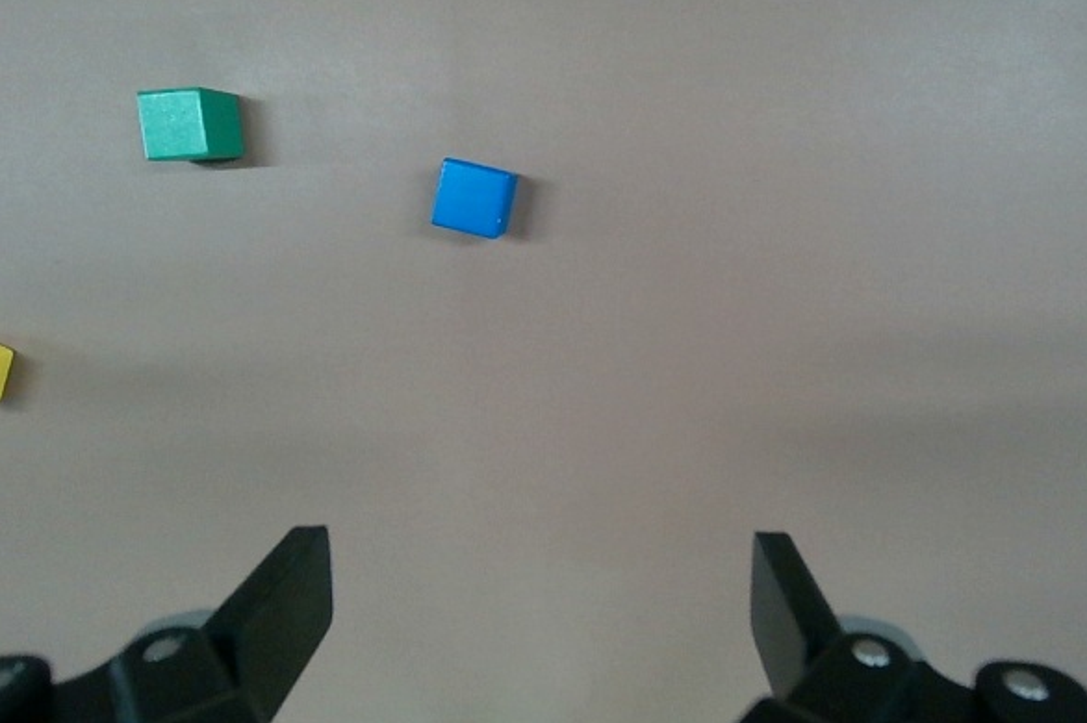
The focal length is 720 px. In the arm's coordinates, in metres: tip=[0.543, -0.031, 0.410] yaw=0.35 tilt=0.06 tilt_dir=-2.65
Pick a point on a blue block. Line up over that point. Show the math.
Blue block: pixel (473, 193)
Where the gripper would land: (610, 298)
Error right in the picture ≈ -0.095 m
Error up in the picture ≈ 0.085 m
Picture right, in the arm's axes = (cos(yaw), sin(yaw)) = (cos(0.35), sin(0.35)) = (0.939, 0.343)
Picture up, in the arm's axes = (-sin(yaw), cos(yaw)) = (-0.343, 0.939)
Move = error right × picture right + error up × picture up = -0.095 × (0.939, 0.343) + 0.085 × (-0.343, 0.939) = (-0.118, 0.047) m
Goal = tip + move = (0.543, -0.031) + (-0.118, 0.047) = (0.425, 0.016) m
Length of the move = √((-0.118)² + 0.047²) = 0.127 m
Lined up to begin with (within 0.02 m)? 0.127 ≥ 0.02, so no
